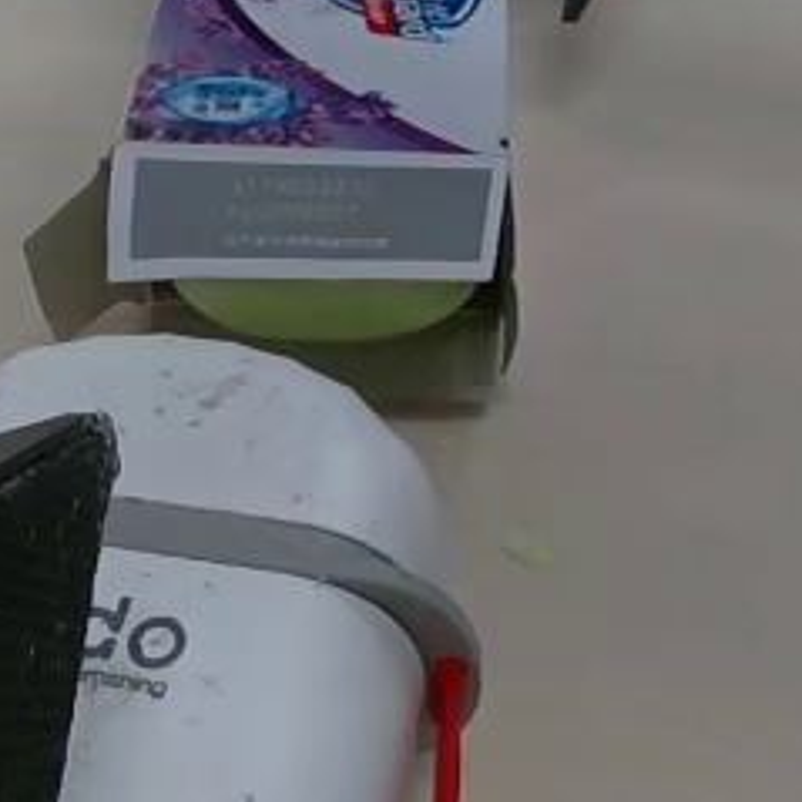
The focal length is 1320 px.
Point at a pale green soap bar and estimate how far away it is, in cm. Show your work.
Location: (327, 293)
Edge pixels: (199, 312), (458, 312)
Span in pixels = 458 - 199 = 259 px
Actual span ≈ 4.0 cm
Distance = focal length · actual span / span in pixels = 1320 · 4.0 / 259 = 20.4 cm
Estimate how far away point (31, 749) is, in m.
0.084
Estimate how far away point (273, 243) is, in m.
0.199
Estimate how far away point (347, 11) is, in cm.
22.7
